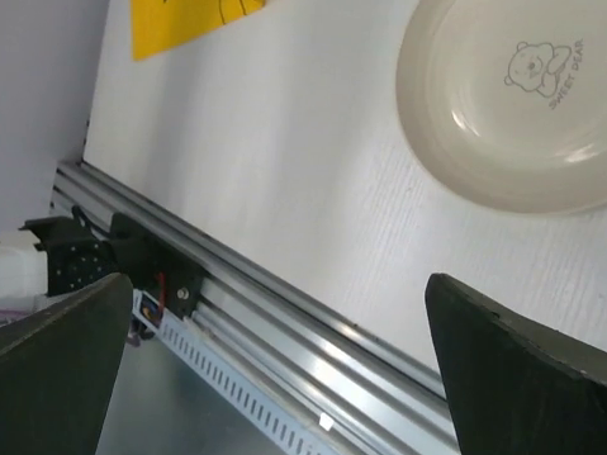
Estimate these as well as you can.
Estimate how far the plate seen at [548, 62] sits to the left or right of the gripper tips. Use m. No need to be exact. right: 0.18 m
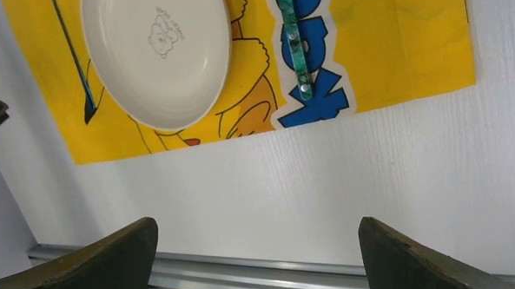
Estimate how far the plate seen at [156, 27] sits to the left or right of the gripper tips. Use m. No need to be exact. left: 0.11 m
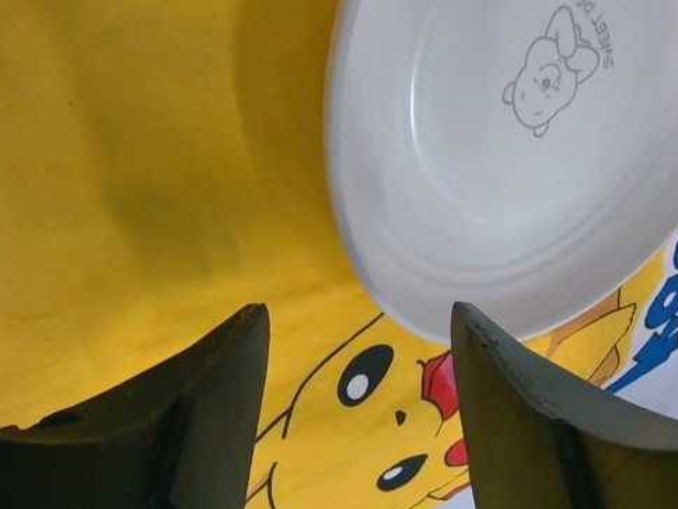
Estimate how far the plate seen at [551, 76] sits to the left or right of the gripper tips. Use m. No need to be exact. right: 0.07 m
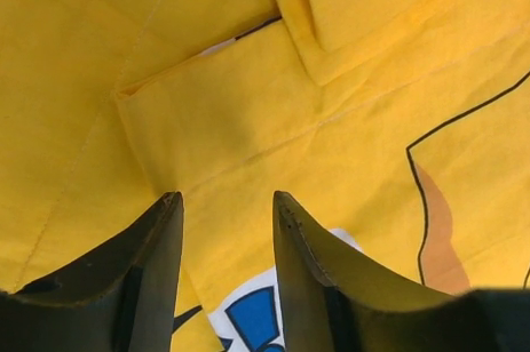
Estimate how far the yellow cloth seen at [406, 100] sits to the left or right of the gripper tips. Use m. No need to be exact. right: 0.07 m
